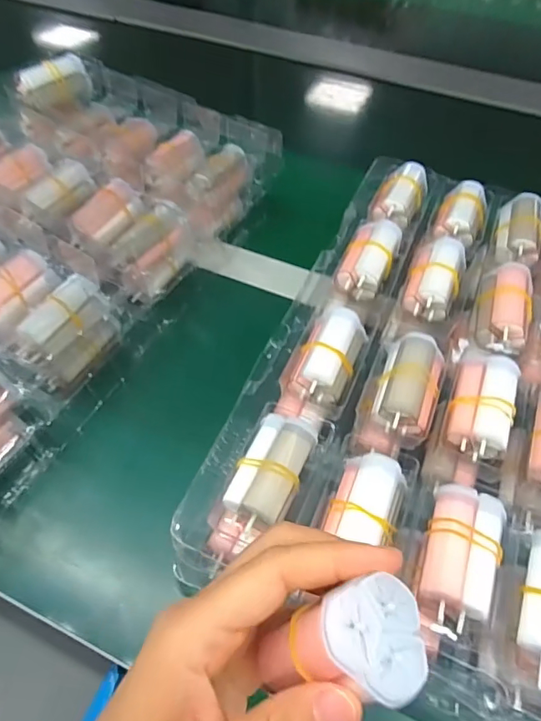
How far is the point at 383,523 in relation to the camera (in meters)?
0.255

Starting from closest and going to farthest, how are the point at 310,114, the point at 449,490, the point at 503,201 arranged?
the point at 449,490 < the point at 503,201 < the point at 310,114

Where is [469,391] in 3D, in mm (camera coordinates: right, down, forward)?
(126, 20, 305)

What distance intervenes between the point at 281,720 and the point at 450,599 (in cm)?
11.6

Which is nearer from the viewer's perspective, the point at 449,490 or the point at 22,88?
the point at 449,490

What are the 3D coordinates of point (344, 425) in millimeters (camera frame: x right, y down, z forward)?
(49, 43, 321)

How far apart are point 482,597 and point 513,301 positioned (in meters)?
0.201

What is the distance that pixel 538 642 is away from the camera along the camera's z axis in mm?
226

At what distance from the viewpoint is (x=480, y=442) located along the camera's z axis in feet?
0.943

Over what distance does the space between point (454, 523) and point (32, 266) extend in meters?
0.327

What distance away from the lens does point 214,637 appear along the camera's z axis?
0.157 metres

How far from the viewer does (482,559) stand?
24.3 centimetres

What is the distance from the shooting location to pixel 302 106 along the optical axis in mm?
1288

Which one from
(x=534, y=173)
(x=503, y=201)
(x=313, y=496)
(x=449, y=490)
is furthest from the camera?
(x=534, y=173)

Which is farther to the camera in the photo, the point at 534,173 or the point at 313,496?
the point at 534,173

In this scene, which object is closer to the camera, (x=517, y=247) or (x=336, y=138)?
(x=517, y=247)

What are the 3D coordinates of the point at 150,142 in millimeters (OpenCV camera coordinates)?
(-112, -205, 453)

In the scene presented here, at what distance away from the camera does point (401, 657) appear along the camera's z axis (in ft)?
0.494

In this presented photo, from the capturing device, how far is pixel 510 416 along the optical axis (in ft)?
0.941

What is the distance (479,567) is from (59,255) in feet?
1.074

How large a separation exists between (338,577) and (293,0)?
1.244 m

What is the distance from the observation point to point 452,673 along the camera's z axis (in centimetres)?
24.6

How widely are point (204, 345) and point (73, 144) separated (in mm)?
221
